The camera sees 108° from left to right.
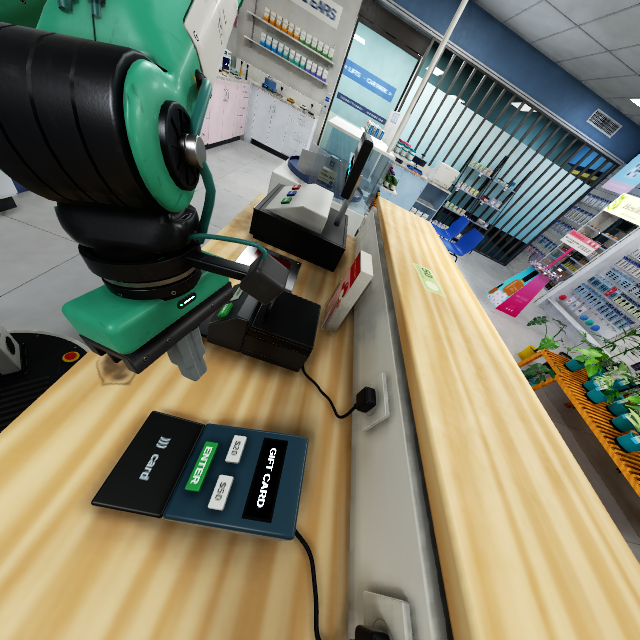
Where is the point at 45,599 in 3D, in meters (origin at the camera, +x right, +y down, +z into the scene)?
(-0.285, 0.290, 0.240)

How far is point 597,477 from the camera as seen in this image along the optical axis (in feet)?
6.732

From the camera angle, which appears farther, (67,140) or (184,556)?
(184,556)

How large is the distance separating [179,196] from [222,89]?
15.245 ft

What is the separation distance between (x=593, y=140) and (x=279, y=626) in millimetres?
7596

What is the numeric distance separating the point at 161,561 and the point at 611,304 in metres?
6.365

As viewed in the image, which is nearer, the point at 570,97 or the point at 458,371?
the point at 458,371

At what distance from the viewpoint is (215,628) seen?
10.55 inches

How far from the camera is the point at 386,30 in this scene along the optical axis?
390.6 centimetres

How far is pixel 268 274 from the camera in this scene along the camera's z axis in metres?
0.150

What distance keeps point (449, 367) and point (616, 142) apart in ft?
24.620

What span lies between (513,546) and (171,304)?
1.319ft

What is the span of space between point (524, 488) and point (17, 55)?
0.530 meters

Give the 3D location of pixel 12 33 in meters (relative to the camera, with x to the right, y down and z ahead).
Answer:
(-0.121, -0.112, 0.091)

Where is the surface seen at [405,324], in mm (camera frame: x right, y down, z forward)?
(164, 9, 443)

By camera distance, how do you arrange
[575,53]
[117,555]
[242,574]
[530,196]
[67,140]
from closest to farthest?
[67,140]
[117,555]
[242,574]
[575,53]
[530,196]

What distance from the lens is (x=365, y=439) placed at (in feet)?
1.405

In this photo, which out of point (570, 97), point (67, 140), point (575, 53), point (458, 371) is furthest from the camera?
point (570, 97)

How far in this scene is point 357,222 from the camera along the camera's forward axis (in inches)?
63.25

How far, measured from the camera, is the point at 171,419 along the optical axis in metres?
0.367

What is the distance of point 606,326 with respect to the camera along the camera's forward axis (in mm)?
3913

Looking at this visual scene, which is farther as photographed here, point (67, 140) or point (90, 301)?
point (90, 301)

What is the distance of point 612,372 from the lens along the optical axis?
7.743 ft
